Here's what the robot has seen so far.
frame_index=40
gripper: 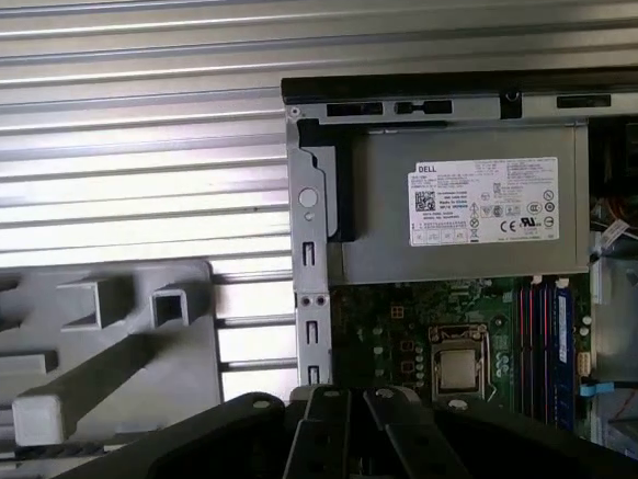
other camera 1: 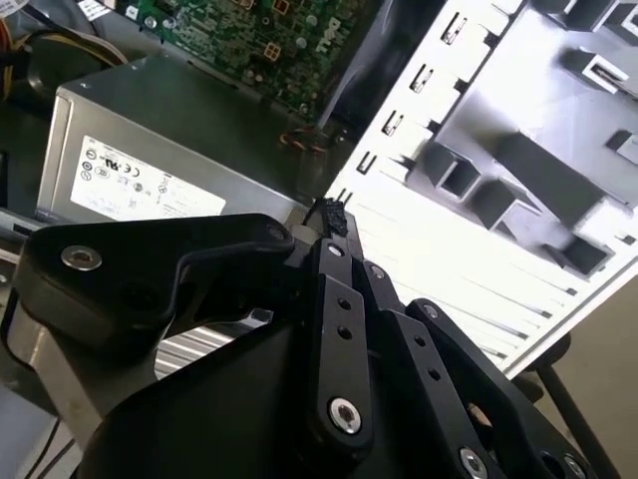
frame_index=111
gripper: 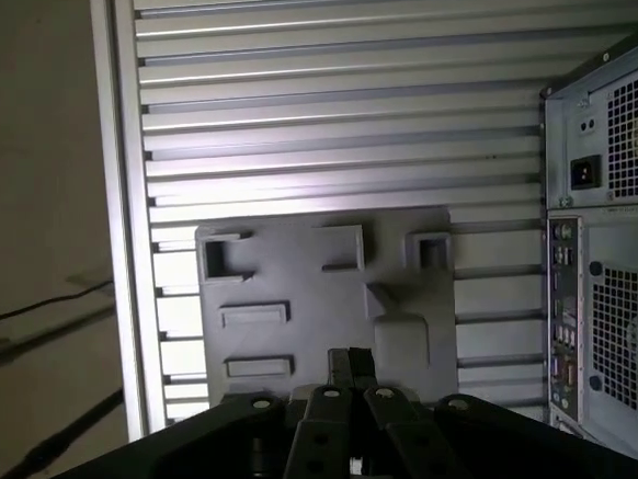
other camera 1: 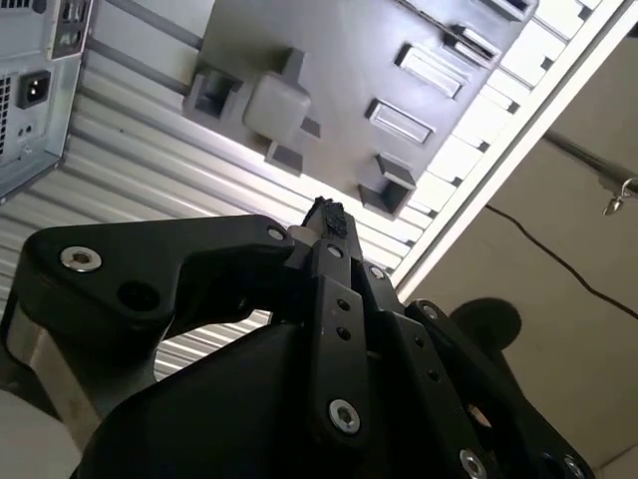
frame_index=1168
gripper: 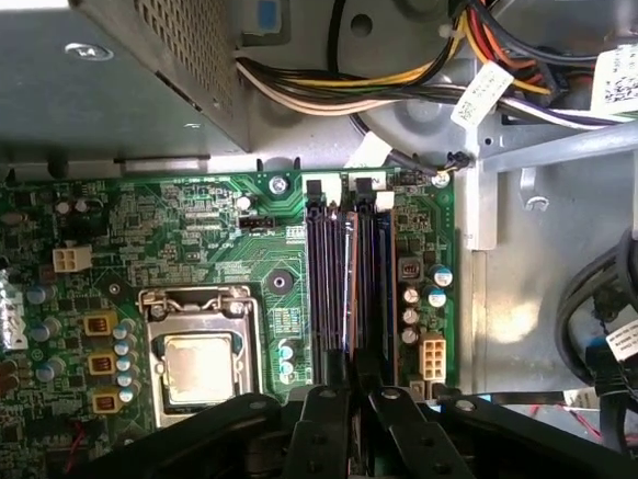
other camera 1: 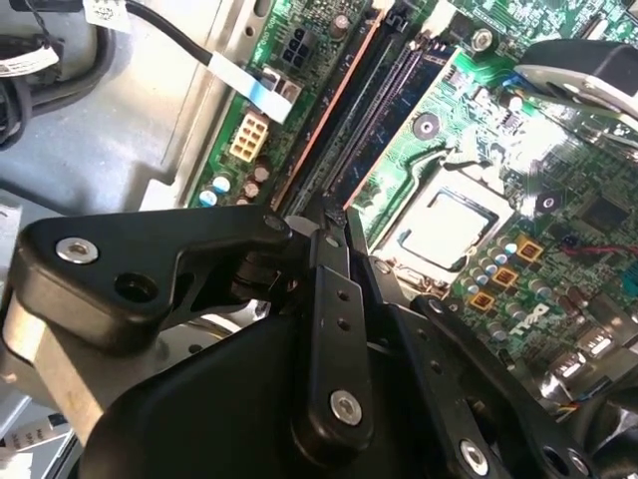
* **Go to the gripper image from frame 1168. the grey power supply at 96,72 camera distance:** 73 millimetres.
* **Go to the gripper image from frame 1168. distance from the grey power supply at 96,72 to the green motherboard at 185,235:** 126 millimetres.
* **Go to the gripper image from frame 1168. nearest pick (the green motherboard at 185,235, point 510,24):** Point 510,24.
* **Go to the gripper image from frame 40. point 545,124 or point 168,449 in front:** Point 168,449.
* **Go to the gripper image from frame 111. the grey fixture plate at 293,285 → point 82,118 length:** 1039 millimetres.
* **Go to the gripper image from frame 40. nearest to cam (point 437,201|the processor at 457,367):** Point 437,201.
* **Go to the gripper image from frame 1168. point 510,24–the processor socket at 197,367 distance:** 188 millimetres.
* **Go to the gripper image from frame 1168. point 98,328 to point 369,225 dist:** 127 millimetres.
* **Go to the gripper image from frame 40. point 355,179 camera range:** 222 millimetres.
